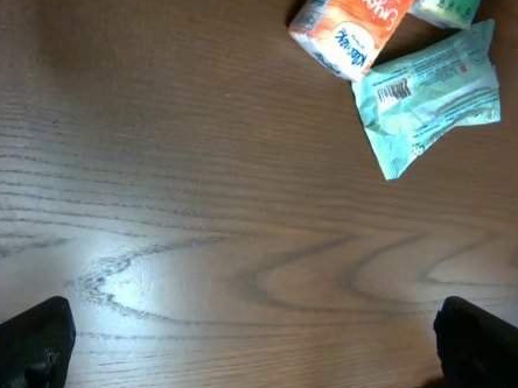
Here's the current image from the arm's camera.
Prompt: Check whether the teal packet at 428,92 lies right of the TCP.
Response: Yes

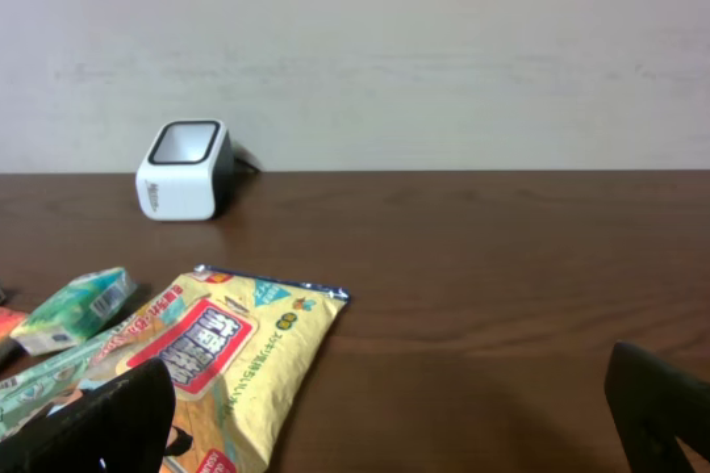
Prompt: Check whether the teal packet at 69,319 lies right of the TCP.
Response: No

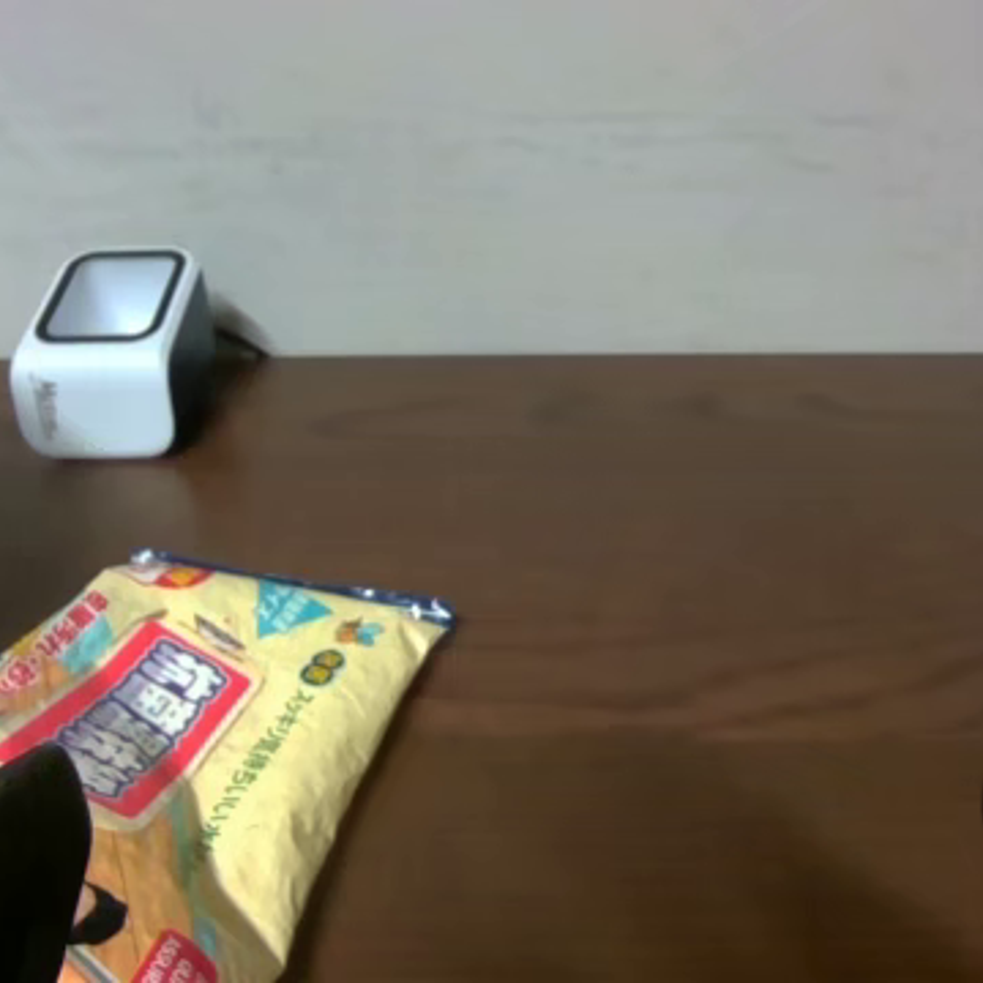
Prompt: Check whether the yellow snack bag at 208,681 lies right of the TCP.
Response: No

